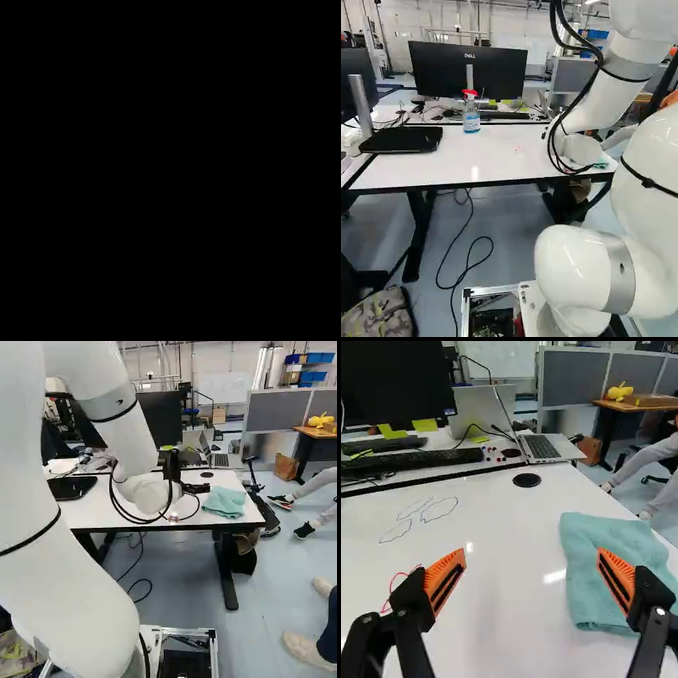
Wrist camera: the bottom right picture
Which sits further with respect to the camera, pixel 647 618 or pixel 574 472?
pixel 574 472

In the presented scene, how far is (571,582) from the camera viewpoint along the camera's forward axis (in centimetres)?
25.3

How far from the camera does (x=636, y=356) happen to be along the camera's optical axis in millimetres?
1849

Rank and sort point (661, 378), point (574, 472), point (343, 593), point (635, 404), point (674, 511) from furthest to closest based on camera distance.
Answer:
point (661, 378), point (635, 404), point (674, 511), point (574, 472), point (343, 593)

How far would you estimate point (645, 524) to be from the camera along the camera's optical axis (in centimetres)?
31.5

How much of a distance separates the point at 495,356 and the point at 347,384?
577.6 centimetres

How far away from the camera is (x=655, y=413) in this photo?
236.2 cm

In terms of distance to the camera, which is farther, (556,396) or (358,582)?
(556,396)

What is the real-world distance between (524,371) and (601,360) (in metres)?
4.136

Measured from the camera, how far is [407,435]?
66.7cm

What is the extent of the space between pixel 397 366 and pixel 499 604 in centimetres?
68.1

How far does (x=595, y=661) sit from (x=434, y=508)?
439mm

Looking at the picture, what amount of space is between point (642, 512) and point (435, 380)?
154.4 centimetres

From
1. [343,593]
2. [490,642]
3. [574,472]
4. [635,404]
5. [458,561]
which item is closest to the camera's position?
[458,561]

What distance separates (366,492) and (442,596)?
1.868ft

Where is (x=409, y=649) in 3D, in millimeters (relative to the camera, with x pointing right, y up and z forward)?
(-52, -73, 88)

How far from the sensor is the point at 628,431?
8.037ft

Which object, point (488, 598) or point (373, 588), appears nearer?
point (488, 598)

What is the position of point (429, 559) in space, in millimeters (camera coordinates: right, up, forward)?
(-149, -93, 328)

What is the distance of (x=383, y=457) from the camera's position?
655mm

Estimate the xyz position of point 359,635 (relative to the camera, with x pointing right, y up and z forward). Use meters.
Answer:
(-0.084, -0.071, 0.097)

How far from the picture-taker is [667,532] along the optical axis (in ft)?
4.054

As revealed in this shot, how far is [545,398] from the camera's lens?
2.006 meters
